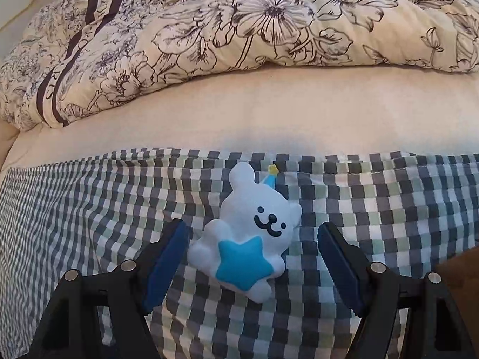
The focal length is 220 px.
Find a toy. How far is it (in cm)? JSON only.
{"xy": [239, 249], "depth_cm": 9.5}
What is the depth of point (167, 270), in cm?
8.3
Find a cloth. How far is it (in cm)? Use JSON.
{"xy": [412, 211], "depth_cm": 11.8}
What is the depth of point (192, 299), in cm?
12.4
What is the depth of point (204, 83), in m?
0.259
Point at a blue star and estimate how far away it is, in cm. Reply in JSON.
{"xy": [243, 266], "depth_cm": 9.3}
